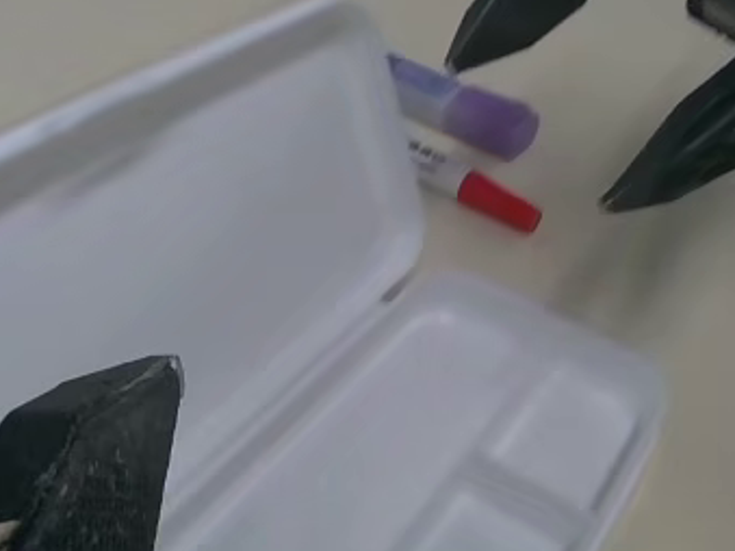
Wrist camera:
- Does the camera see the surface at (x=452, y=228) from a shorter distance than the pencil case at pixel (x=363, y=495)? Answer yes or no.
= No
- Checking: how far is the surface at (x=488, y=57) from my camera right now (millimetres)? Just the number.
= 267
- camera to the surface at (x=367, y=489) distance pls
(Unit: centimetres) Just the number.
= 23.6
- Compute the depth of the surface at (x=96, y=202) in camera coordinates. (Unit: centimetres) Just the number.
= 19.6
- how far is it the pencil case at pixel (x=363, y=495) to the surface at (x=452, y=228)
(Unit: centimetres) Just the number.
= 12.8
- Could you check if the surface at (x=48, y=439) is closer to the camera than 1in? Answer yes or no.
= No
